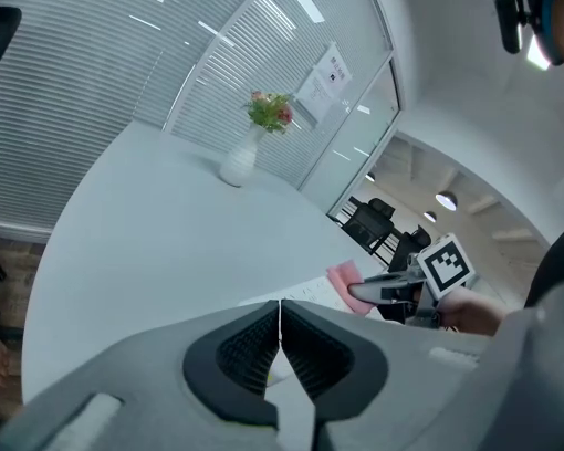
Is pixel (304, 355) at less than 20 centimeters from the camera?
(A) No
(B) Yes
B
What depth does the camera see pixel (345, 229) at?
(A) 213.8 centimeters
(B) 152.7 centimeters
A
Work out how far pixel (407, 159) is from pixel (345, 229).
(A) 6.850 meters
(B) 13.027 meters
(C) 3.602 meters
C
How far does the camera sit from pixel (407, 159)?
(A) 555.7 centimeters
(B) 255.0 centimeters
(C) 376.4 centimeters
C
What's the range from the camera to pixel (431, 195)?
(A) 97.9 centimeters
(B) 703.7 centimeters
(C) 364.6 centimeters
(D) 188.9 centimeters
C
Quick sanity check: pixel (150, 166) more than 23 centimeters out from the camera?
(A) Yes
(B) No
A
